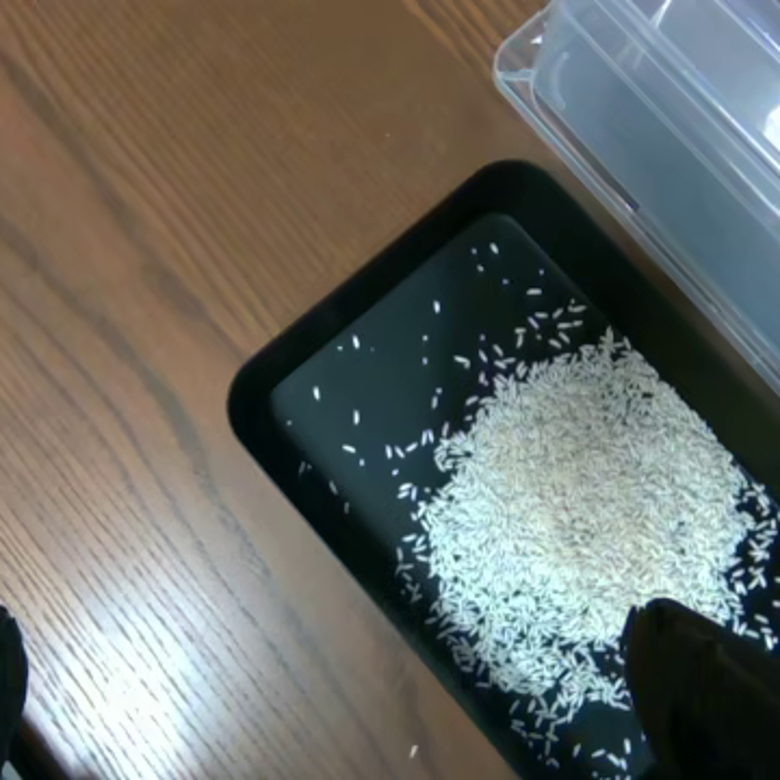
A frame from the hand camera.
**Please report the distance between the fingertips and the black tray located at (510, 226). Round it.**
30 cm

